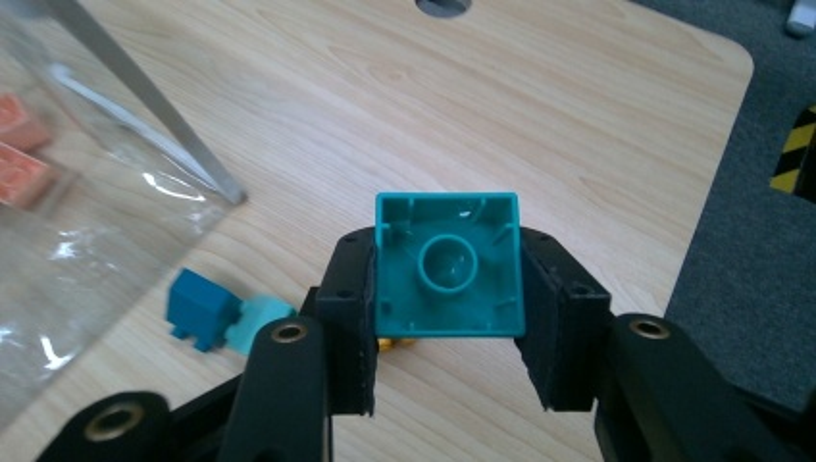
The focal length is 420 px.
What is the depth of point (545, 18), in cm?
34.9
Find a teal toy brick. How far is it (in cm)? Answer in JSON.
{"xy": [264, 308], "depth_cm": 21.6}
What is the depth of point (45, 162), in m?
0.284
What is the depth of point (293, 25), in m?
0.340
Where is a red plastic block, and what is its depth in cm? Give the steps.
Location: (24, 131)
Endpoints: (25, 104), (25, 149)
Apparent size = 149 - 104 = 45 px
True size ~ 2.9 cm
Depth = focal length * true size / apparent size = 420 * 2.9 / 45 = 27.1 cm
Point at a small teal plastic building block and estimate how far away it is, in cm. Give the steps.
Location: (445, 235)
Endpoints: (450, 193), (450, 335)
Apparent size = 335 - 193 = 142 px
True size ~ 3.2 cm
Depth = focal length * true size / apparent size = 420 * 3.2 / 142 = 9.5 cm
